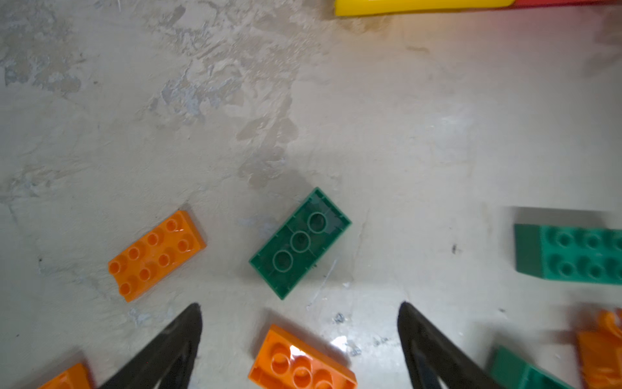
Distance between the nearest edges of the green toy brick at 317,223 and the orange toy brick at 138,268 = 1.5 inches
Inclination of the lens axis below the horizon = 85°
